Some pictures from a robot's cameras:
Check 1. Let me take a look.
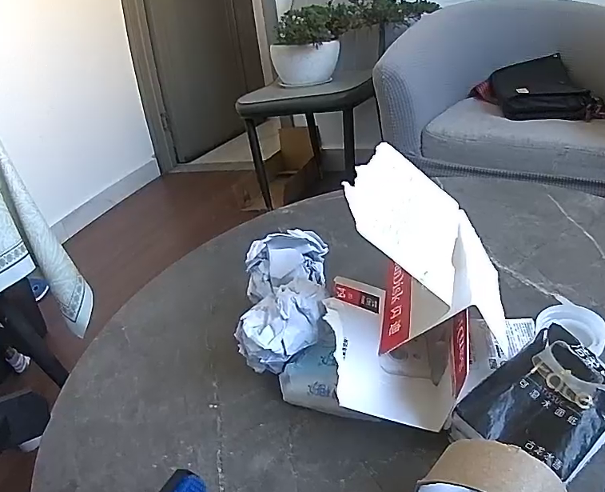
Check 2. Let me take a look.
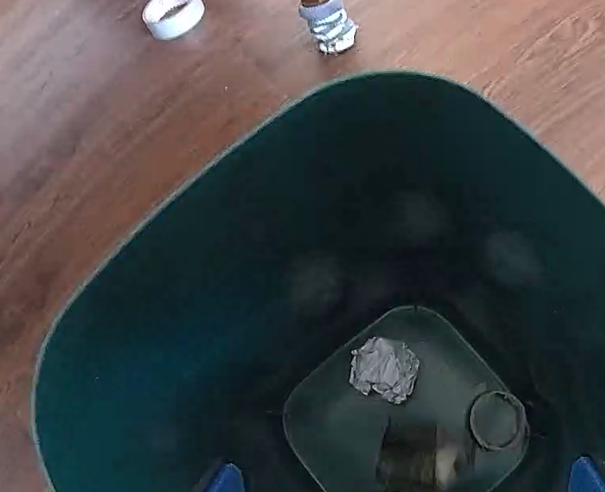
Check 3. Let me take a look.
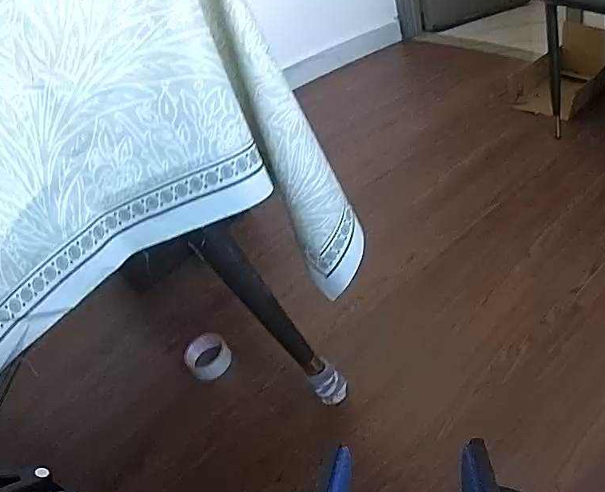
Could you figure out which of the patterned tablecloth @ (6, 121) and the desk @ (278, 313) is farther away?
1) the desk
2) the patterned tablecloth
1
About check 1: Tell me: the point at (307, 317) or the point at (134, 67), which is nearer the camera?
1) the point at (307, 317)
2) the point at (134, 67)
1
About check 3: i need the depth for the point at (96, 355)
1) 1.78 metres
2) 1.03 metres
2
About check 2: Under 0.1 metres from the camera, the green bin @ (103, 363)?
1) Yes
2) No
2
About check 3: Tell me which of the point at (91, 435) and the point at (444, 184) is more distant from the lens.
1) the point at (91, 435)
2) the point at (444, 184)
2
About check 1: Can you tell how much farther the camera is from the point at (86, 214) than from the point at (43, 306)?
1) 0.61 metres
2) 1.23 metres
1
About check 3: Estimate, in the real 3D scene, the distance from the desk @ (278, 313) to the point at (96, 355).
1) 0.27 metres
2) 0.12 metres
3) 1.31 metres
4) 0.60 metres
4
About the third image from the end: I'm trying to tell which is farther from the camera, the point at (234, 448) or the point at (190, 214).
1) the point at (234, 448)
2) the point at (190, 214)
2
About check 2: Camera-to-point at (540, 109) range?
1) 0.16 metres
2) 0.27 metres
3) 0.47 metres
3
